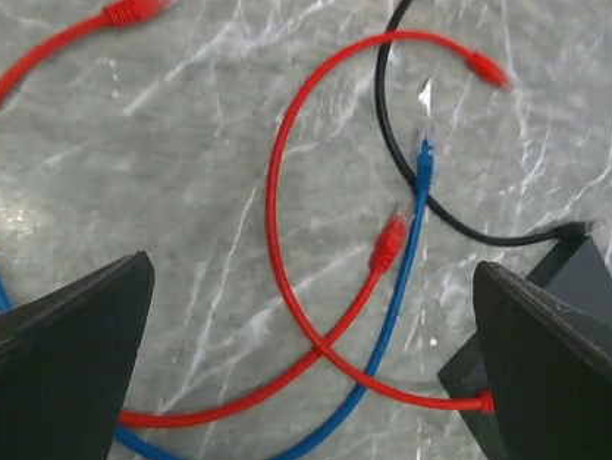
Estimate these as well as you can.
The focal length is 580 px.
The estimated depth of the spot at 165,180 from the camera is 299 millimeters.
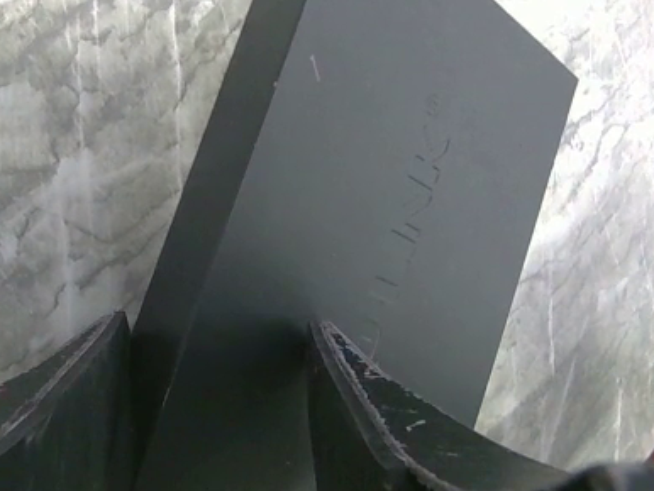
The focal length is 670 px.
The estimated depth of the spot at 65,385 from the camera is 98 millimeters.
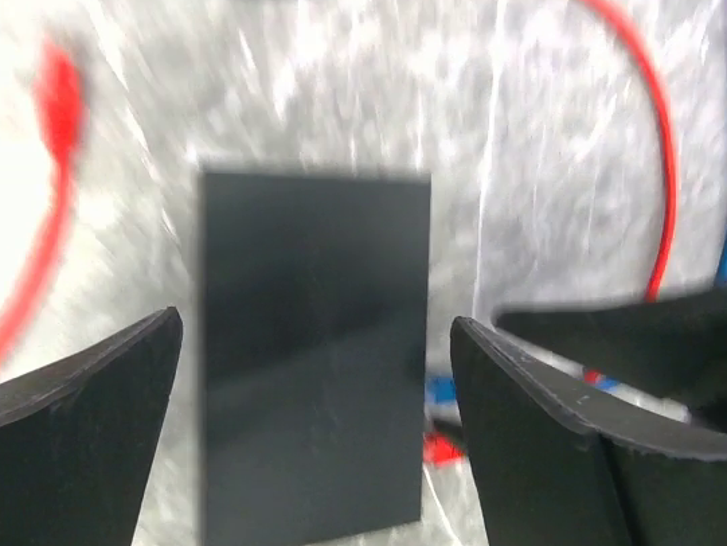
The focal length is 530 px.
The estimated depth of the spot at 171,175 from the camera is 211 millimeters.
